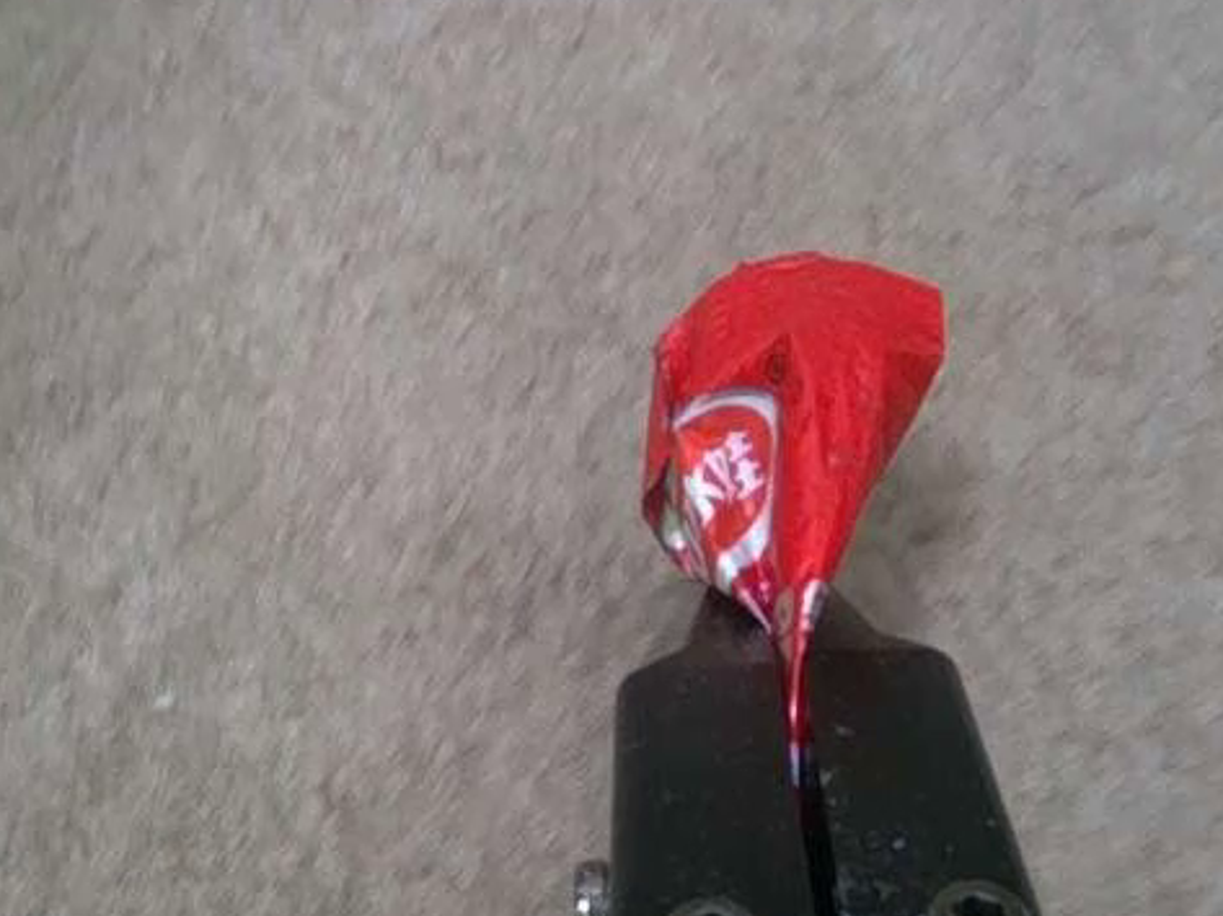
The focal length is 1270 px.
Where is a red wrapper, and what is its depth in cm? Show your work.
Pixel: (779, 425)
Edges: (648, 428), (863, 509)
Apparent span = sqrt((863 - 648)^2 + (509 - 428)^2) = 230 px
Physical span ≈ 2.4 cm
Distance = focal length * physical span / apparent span = 1270 * 2.4 / 230 = 13.3 cm
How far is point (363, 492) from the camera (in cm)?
14.8
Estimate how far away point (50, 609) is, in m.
0.142
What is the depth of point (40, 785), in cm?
13.4
